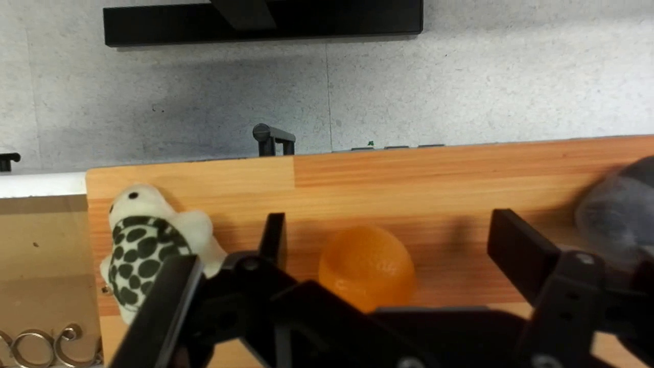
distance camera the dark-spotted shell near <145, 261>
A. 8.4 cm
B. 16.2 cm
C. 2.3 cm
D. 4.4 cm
B. 16.2 cm
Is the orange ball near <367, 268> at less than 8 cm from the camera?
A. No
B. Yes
A. No
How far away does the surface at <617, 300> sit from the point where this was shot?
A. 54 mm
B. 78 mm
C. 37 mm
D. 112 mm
D. 112 mm
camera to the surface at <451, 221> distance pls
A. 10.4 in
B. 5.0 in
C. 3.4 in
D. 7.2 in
D. 7.2 in
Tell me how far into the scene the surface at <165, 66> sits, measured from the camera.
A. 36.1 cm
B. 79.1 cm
B. 79.1 cm
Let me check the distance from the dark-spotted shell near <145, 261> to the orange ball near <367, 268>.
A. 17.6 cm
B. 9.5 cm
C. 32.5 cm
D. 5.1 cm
B. 9.5 cm
